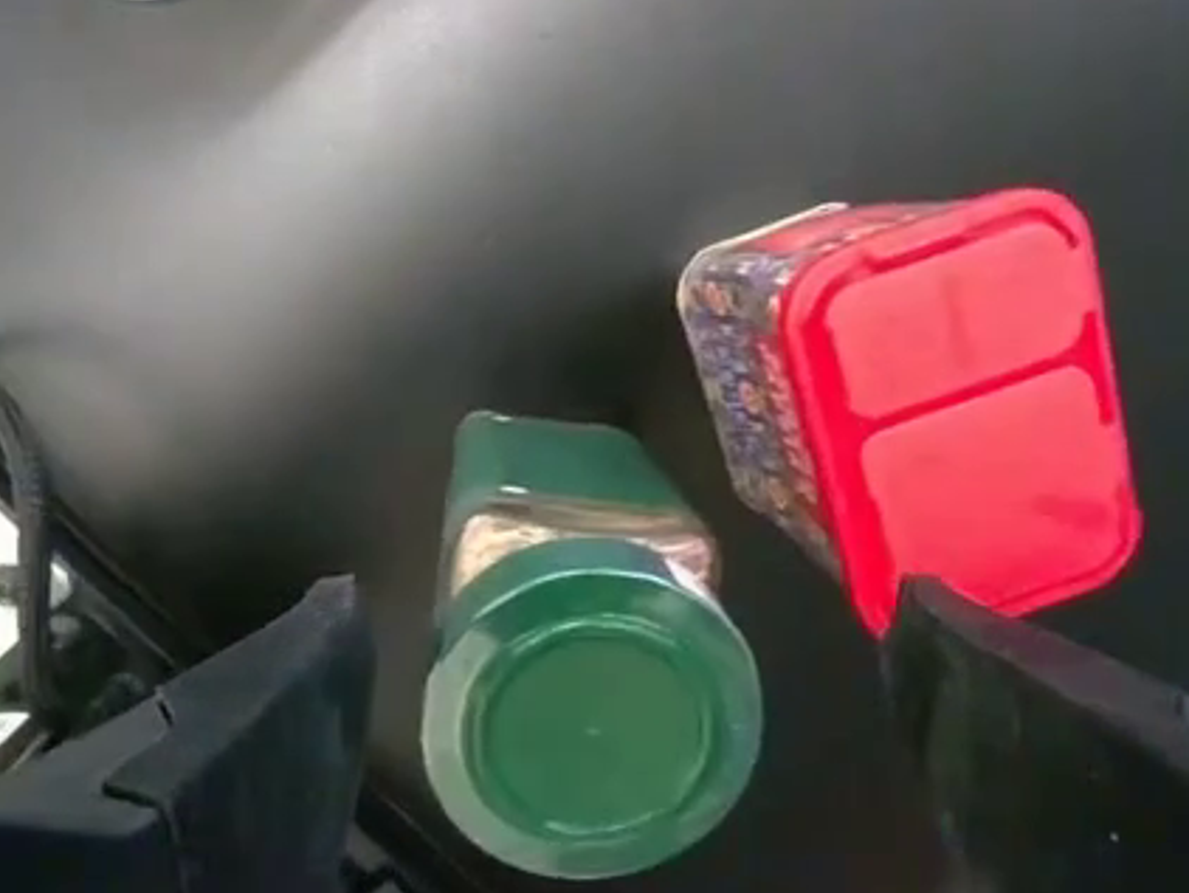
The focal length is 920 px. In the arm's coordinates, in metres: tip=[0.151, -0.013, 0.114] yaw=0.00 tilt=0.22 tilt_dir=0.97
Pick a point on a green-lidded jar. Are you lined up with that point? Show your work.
Green-lidded jar: at (587, 691)
Spot straight below the gripper: (626, 624)
Offset right in the image ≈ -0.005 m
Offset up in the image ≈ -0.009 m
Image right, in the arm's axes = (cos(yaw), sin(yaw)) = (cos(0.00), sin(0.00)) = (1.000, 0.000)
Image up, in the arm's axes = (-sin(yaw), cos(yaw)) = (0.000, 1.000)
Move = offset right * image right + offset up * image up = -0.005 * (1.000, 0.000) + (-0.009) * (0.000, 1.000) = (-0.005, -0.009) m
New position = tip + move = (0.151, -0.013) + (-0.005, -0.009) = (0.146, -0.022) m
Length of the move = sqrt((-0.005)^2 + (-0.009)^2) = 0.010 m
Lined up (within 0.02 m)? 0.010 < 0.02, so yes
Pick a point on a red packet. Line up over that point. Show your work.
Red packet: at (936, 415)
Spot straight below the gripper: (626, 624)
Offset right in the image ≈ 0.055 m
Offset up in the image ≈ 0.022 m
Image right, in the arm's axes = (cos(yaw), sin(yaw)) = (cos(0.00), sin(0.00)) = (1.000, 0.000)
Image up, in the arm's axes = (-sin(yaw), cos(yaw)) = (0.000, 1.000)
Move = offset right * image right + offset up * image up = 0.055 * (1.000, 0.000) + 0.022 * (0.000, 1.000) = (0.055, 0.022) m
New position = tip + move = (0.151, -0.013) + (0.055, 0.022) = (0.206, 0.009) m
Length of the move = sqrt(0.055^2 + 0.022^2) = 0.059 m
Lined up to begin with (within 0.02 m)? 0.059 >= 0.02, so no
